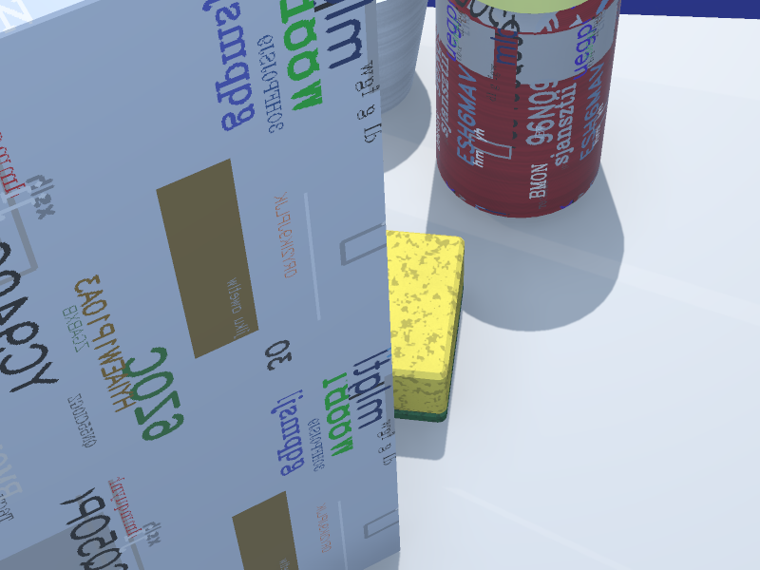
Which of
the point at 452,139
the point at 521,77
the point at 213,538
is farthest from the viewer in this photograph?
the point at 452,139

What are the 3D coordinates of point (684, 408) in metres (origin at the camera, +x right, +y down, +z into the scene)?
(0.124, 0.050, 0.630)

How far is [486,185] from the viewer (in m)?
0.670

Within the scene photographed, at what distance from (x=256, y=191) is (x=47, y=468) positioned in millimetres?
107

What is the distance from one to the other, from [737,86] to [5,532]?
0.431 metres

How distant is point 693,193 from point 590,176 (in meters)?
0.050

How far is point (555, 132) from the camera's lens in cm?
63.9

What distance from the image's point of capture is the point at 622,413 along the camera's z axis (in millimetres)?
629

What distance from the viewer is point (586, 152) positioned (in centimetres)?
66.4

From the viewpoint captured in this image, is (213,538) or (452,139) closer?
(213,538)

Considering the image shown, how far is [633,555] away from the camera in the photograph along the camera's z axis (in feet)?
1.942

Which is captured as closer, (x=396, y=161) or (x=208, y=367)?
(x=208, y=367)

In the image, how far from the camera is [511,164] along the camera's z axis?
0.654 meters

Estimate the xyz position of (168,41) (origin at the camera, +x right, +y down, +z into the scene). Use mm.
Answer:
(-46, -53, 339)

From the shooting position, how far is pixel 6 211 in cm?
35.2

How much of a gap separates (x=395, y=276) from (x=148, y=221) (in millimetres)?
258

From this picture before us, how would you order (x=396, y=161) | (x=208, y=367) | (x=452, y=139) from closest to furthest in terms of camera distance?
(x=208, y=367)
(x=452, y=139)
(x=396, y=161)

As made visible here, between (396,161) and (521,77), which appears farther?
(396,161)

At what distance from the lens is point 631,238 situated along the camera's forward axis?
68.1 cm

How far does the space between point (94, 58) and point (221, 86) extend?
3.6 centimetres

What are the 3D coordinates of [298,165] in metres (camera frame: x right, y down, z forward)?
(-0.021, -0.030, 0.393)

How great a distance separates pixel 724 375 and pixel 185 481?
10.20 inches

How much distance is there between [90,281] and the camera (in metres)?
0.385
